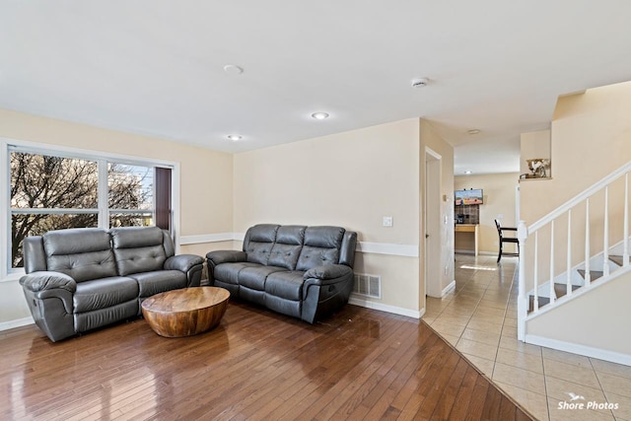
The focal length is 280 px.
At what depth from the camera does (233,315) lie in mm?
3523

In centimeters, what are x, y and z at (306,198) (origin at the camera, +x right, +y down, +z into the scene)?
(-15, -19, 447)

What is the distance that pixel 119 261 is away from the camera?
3.67m

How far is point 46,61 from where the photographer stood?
2.16 m

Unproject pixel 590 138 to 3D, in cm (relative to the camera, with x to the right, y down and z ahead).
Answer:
(347, -91, 360)

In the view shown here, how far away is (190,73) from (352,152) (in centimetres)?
227

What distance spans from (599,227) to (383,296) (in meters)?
2.86

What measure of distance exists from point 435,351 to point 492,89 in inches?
97.1

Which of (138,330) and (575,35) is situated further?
(138,330)

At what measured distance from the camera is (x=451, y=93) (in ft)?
8.87

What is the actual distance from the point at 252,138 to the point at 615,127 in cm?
472

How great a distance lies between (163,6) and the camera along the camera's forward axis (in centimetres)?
157

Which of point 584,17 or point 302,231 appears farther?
point 302,231

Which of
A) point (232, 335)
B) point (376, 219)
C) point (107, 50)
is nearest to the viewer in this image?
point (107, 50)

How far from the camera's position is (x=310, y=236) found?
4047 mm

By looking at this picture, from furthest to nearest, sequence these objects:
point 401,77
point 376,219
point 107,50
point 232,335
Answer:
point 376,219, point 232,335, point 401,77, point 107,50

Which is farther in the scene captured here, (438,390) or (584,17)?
(438,390)

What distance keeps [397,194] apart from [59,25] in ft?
10.9

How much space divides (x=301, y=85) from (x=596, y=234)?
13.4 feet

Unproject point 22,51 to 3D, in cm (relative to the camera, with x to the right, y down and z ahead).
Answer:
(-208, -113, 202)

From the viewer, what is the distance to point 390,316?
348cm

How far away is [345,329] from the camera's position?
309 centimetres

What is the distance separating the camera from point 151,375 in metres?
2.23
